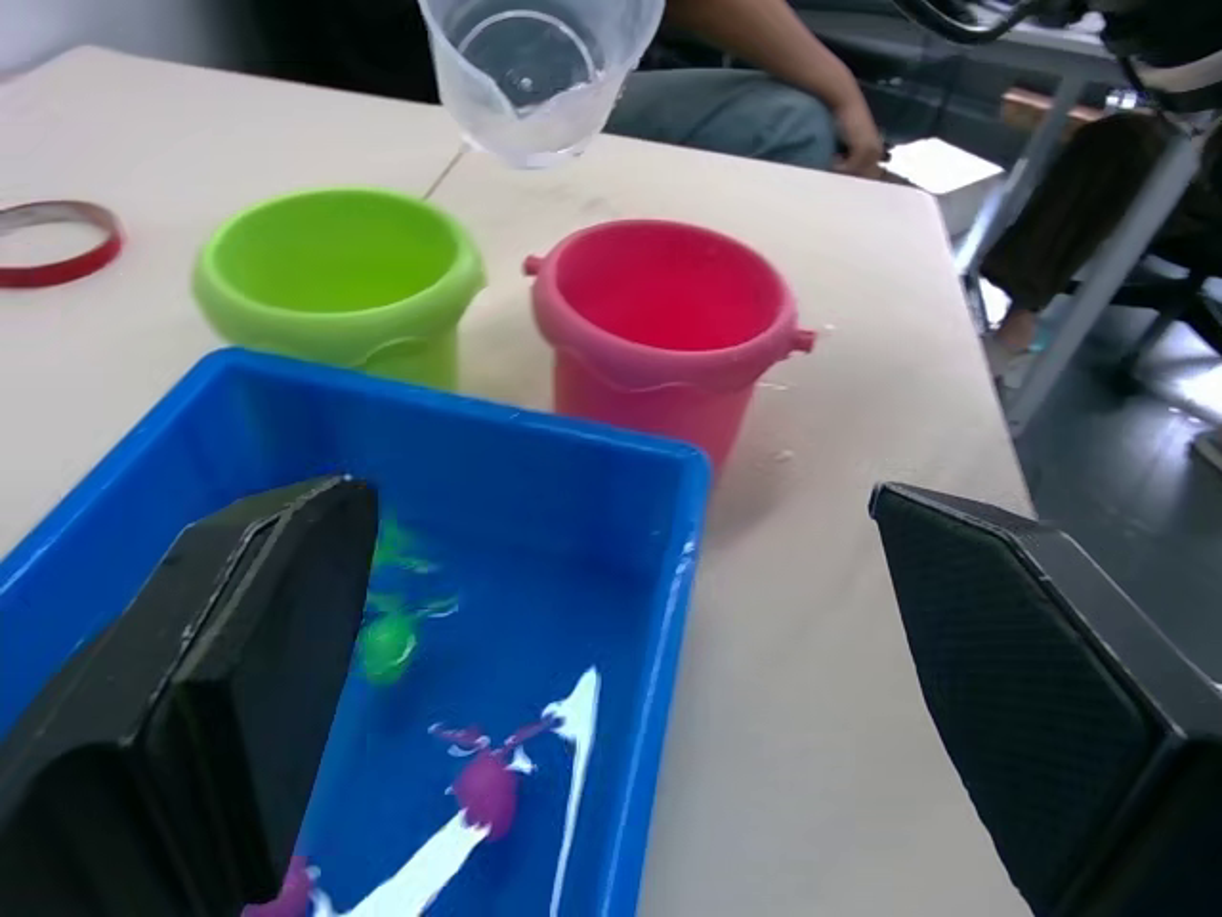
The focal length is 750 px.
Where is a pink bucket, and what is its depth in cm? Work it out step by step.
Location: (655, 362)
Endpoints: (536, 284), (764, 370)
Size in the image = √((764 - 536)² + (370 - 284)²) = 244 px
Actual size ≈ 10.2 cm
Distance from the camera = focal length · actual size / size in the image = 750 · 10.2 / 244 = 31.4 cm
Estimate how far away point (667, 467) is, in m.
0.259
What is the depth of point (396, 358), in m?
0.302
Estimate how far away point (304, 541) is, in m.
0.074
